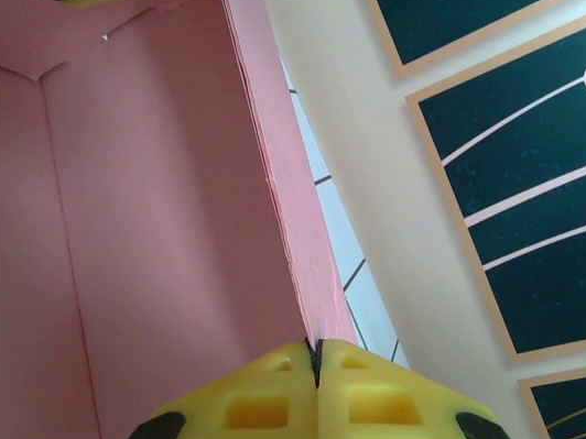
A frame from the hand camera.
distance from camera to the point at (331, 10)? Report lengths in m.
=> Looks like 0.478m.
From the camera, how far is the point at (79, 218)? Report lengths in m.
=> It's about 0.190m away.
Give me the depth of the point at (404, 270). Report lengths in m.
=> The camera is 0.510m from the point at (404, 270).
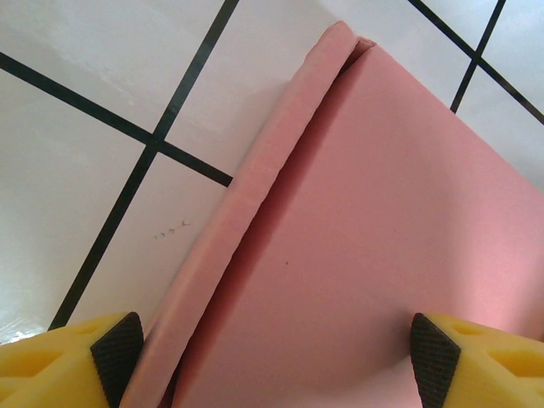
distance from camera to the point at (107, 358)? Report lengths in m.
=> Looks like 0.078m.
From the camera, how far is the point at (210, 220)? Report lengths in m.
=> It's about 0.103m away.
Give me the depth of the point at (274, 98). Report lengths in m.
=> The camera is 0.118m from the point at (274, 98).
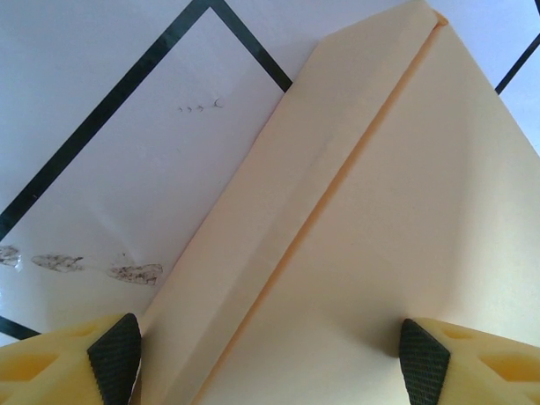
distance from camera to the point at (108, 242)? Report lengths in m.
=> Looks like 0.094m.
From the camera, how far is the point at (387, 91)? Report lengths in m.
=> It's about 0.076m away.
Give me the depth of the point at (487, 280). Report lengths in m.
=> The camera is 0.106m from the point at (487, 280).
